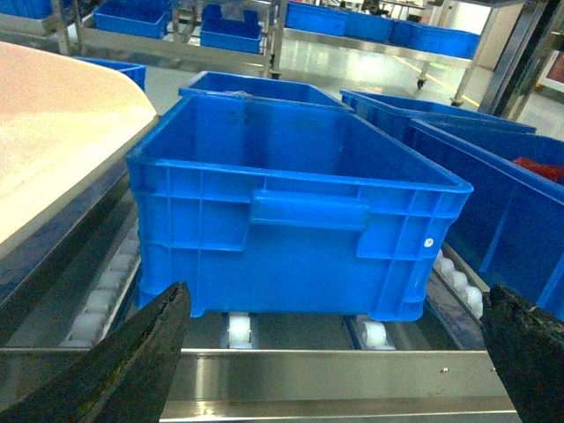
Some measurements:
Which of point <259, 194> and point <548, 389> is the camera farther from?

Point <259, 194>.

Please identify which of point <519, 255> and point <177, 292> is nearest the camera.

Point <177, 292>.

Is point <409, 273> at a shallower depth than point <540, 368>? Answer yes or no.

No.

